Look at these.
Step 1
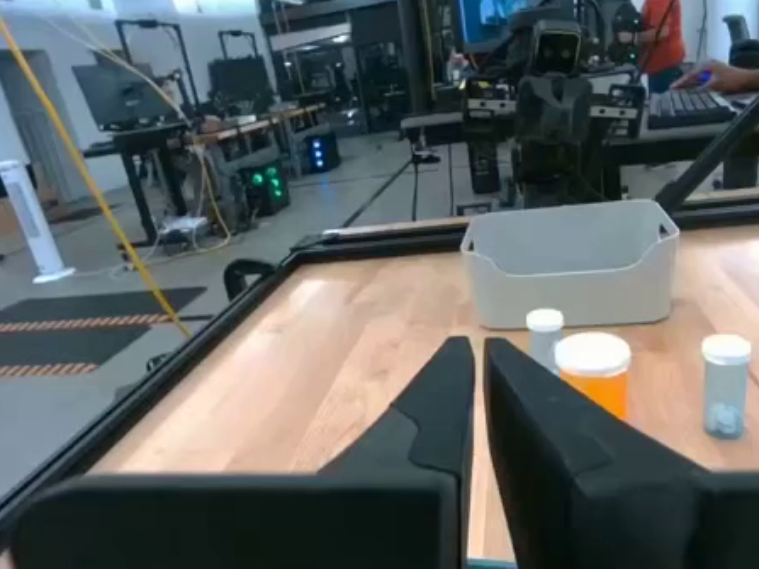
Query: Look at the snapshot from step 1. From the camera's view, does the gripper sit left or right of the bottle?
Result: Left.
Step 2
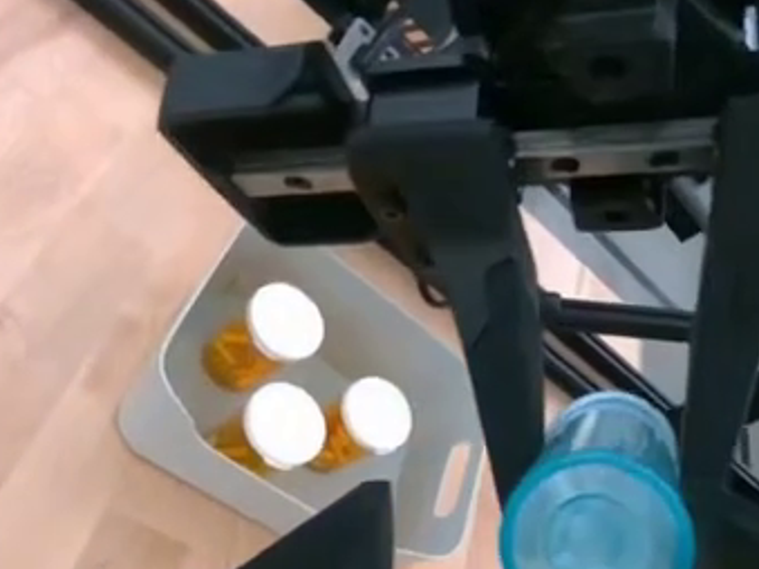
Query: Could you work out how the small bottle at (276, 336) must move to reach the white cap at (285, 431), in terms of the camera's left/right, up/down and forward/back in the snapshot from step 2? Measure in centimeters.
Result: Right 0.9 cm, down 5.0 cm and back 1.6 cm.
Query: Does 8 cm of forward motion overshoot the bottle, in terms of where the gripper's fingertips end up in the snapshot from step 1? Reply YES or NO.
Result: NO.
